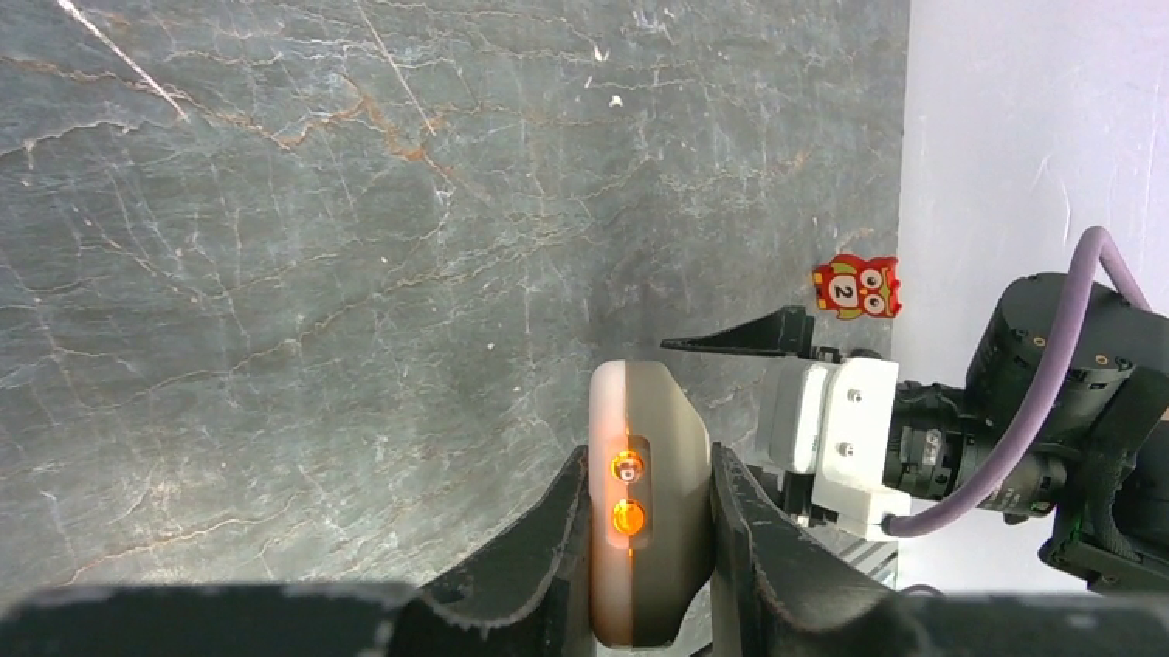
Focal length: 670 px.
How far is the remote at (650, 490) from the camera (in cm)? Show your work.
True span: about 4.8 cm
Endpoints: (650, 361), (650, 646)
Span in the image = 646 - 361 = 285 px
Distance = focal length * true span / span in the image = 670 * 4.8 / 285 = 11.3 cm
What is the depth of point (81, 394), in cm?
18.7
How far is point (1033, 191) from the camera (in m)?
0.740
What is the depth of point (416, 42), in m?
0.262
